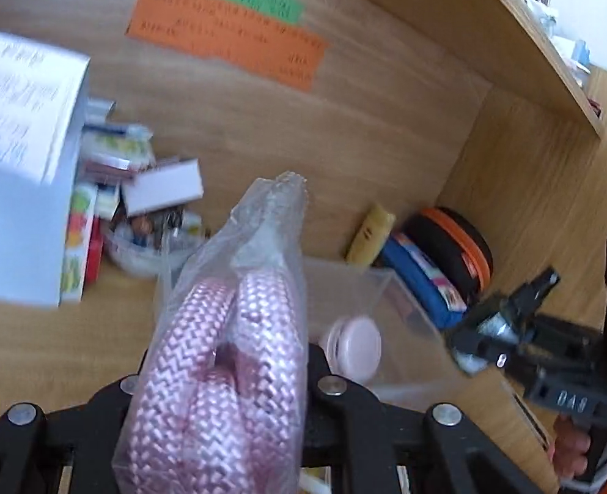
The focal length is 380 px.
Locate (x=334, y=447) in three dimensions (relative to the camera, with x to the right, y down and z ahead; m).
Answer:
(0.008, 0.041, 0.070)

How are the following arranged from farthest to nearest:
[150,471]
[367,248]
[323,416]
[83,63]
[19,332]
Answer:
[367,248] > [19,332] > [83,63] > [323,416] > [150,471]

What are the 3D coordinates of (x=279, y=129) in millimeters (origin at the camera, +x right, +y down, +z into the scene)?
(-25, -133, 414)

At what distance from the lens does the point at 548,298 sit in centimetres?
44.7

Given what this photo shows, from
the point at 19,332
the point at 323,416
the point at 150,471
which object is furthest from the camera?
the point at 19,332

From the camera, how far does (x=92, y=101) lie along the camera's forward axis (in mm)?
254

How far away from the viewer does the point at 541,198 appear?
46.4 centimetres

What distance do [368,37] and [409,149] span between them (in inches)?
7.36

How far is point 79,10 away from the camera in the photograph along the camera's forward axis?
239 millimetres

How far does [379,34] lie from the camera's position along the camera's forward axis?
0.395 m

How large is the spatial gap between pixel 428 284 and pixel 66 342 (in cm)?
42.3

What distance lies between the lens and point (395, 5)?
333 millimetres

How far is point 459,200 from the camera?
584 millimetres

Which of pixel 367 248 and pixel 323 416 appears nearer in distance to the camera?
pixel 323 416

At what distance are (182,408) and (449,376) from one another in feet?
1.029

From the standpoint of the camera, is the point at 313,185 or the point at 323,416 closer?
the point at 323,416

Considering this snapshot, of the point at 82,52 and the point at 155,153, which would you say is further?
the point at 155,153

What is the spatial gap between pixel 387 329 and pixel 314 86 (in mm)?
284

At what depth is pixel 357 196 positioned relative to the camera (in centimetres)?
53.4

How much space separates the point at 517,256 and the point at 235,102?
441 millimetres

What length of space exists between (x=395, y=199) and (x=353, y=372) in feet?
1.096

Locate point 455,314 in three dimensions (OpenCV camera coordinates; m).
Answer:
(0.204, 0.091, 0.469)

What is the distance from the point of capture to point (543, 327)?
250mm
